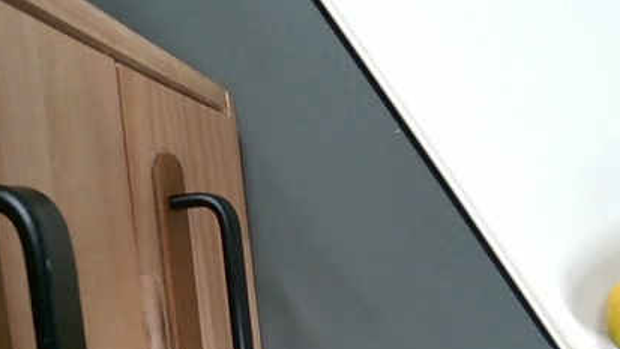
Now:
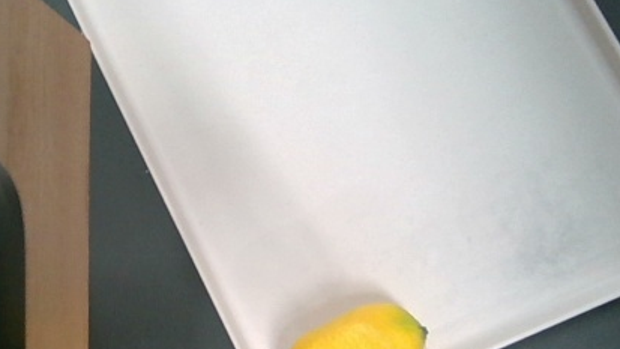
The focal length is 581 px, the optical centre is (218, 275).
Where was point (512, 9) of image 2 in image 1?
out of view
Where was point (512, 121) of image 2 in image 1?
out of view
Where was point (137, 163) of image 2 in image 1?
[388, 122]
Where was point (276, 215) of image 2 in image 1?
[562, 158]
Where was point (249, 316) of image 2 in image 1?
[538, 269]
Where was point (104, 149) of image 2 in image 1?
[348, 113]
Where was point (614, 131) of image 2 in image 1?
out of view
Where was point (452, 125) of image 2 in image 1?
out of view
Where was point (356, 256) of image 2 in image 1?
out of view
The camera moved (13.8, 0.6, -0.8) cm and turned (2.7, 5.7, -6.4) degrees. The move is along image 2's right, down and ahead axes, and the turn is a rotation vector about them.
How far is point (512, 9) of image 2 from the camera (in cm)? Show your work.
In image 1: out of view, so can't triangulate
Depth by eye: about 33.1 cm
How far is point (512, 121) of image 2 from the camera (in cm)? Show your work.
In image 1: out of view, so can't triangulate
Depth by eye: about 33.3 cm
